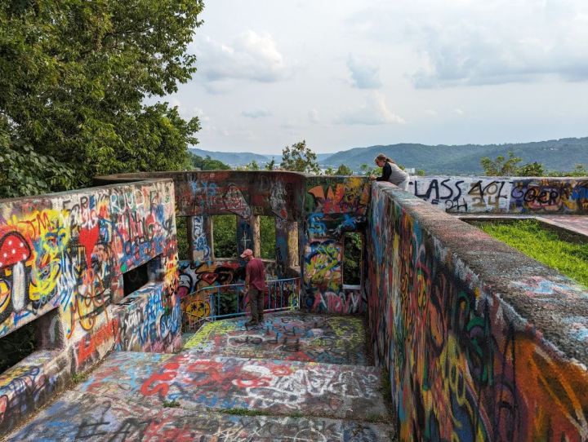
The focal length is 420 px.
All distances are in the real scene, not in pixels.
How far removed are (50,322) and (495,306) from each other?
5.15 meters

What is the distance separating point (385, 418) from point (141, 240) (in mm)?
5002

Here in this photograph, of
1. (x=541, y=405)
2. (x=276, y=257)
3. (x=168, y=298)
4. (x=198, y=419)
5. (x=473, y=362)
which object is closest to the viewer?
(x=541, y=405)

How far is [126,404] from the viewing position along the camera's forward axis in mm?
4633

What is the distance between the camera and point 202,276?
47.1ft

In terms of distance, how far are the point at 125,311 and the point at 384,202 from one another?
434cm

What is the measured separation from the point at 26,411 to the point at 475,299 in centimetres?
468

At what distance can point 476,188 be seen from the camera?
11805 millimetres

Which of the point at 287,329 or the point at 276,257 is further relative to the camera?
the point at 276,257

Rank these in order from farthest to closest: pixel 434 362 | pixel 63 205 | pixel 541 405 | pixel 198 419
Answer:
pixel 63 205, pixel 198 419, pixel 434 362, pixel 541 405

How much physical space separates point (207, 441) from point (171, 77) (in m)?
15.1

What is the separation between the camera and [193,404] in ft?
15.2

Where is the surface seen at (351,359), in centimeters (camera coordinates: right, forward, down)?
(105, 765, 252)

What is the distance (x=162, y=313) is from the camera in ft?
26.7

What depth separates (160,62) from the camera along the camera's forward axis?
16.2m

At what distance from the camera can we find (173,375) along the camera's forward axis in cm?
527

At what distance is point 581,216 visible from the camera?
36.0 ft

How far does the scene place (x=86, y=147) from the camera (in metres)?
11.1

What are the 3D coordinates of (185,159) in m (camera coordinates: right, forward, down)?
(-4.53, 17.64, -2.58)

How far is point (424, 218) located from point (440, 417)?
1557 mm

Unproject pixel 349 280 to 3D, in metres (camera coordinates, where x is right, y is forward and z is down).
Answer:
(2.25, 17.19, 2.45)

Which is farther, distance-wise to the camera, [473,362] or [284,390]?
[284,390]

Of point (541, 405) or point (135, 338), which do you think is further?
point (135, 338)
